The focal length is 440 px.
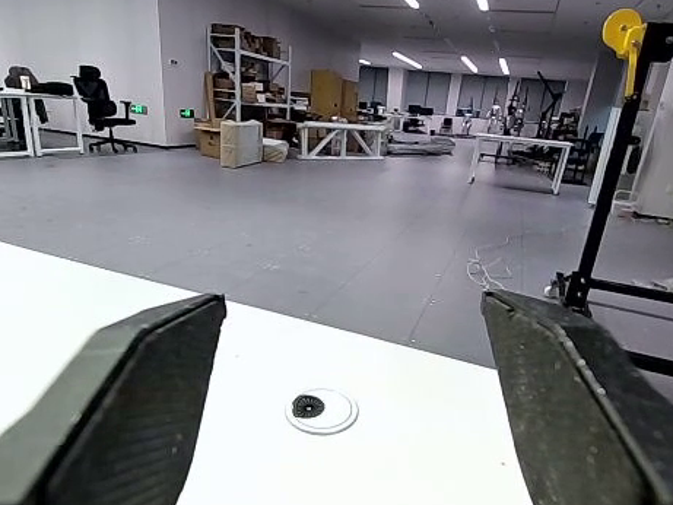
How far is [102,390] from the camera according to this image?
6.0cm

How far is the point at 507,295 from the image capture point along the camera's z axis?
0.297 ft

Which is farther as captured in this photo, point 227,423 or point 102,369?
point 227,423

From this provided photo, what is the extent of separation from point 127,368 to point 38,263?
25.70 inches

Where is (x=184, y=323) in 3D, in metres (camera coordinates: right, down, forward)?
(-0.028, 0.013, 0.082)

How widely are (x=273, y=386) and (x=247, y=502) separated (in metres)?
0.122

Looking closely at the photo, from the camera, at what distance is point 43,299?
0.507 meters

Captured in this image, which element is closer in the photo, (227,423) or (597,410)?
(597,410)

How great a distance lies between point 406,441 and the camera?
1.086 ft

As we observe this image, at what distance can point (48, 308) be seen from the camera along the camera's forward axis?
0.485 meters

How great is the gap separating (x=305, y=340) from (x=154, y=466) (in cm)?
39.6

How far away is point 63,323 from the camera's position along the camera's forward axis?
460mm

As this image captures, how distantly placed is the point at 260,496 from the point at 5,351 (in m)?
0.295

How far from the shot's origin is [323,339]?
46.6 cm

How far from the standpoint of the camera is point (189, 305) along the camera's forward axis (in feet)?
0.284

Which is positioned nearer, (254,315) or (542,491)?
(542,491)

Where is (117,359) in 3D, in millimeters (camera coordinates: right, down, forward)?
(-32, 16, 65)

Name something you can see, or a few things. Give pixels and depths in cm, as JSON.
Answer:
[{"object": "round grommet", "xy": [321, 412], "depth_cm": 35.6}]
